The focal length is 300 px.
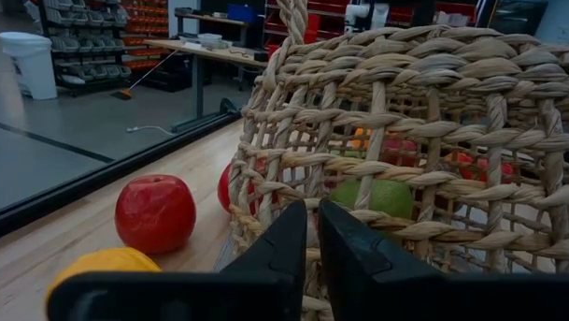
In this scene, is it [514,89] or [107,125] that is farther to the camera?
[107,125]

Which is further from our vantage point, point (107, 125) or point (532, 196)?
point (107, 125)

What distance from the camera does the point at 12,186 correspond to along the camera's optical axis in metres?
1.649

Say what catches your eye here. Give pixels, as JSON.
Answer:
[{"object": "basket", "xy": [427, 114]}]

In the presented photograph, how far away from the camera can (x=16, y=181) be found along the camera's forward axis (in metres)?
1.696

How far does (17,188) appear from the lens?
5.375ft

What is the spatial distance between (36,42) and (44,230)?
3176 mm

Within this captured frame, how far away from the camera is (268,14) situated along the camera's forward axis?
13.506 ft

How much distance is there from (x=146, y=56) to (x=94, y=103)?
102.7 cm

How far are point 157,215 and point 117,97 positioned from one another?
3.543m

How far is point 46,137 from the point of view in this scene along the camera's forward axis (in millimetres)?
2204

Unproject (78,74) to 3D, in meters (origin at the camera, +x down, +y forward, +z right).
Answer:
(-0.881, 3.111, -2.117)

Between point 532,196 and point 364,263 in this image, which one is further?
point 532,196

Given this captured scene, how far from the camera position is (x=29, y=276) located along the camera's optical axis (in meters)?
0.263

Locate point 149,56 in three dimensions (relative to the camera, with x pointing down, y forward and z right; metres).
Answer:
(-1.290, 3.777, -1.673)

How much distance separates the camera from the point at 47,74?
2778 millimetres

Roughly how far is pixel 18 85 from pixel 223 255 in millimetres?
3790

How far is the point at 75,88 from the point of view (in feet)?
10.115
